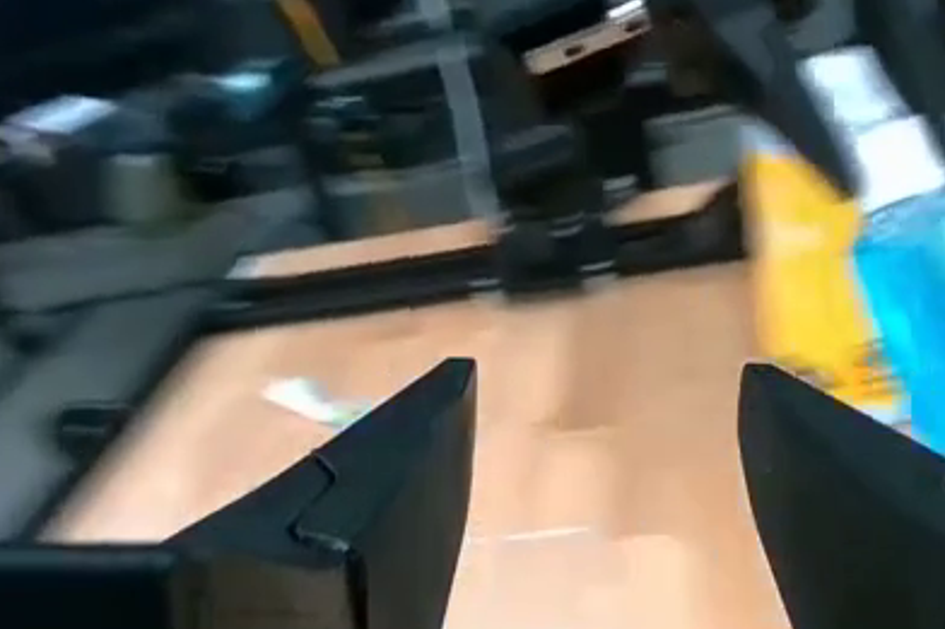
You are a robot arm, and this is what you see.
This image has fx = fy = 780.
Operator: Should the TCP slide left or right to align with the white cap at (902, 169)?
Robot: Right, I think.
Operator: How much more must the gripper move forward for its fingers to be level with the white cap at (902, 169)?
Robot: About 9.8 cm, forward only.
